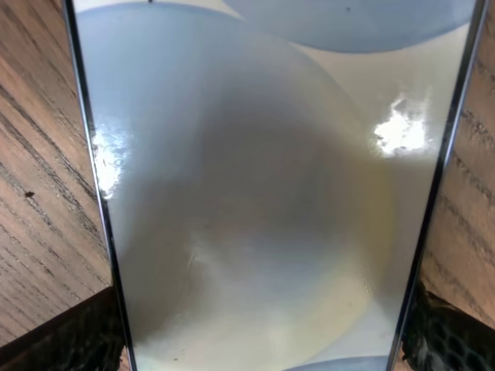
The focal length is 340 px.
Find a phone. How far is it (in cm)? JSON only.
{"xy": [271, 106], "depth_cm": 6.9}
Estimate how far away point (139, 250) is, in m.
0.081
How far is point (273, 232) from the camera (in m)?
0.080
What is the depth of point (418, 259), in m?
0.085
